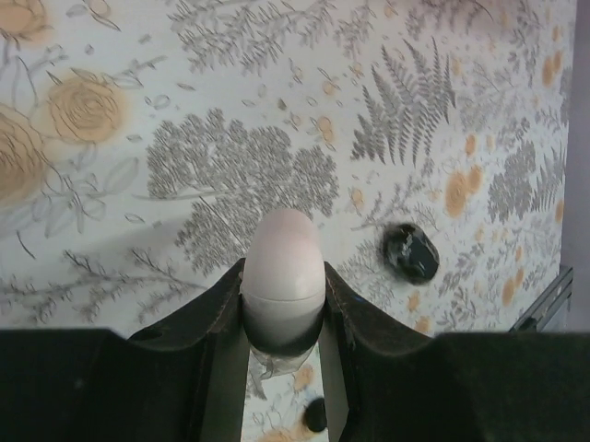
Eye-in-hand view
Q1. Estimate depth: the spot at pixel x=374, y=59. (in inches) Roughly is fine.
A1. 10 inches.

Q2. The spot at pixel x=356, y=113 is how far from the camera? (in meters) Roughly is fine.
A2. 0.26 meters.

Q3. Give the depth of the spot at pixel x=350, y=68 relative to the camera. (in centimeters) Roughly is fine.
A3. 25 centimeters.

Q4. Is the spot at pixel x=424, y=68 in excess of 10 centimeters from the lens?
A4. Yes.

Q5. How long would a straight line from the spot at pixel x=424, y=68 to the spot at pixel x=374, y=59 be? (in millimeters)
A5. 67 millimeters.

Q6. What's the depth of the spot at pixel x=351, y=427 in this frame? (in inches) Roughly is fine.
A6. 3 inches.

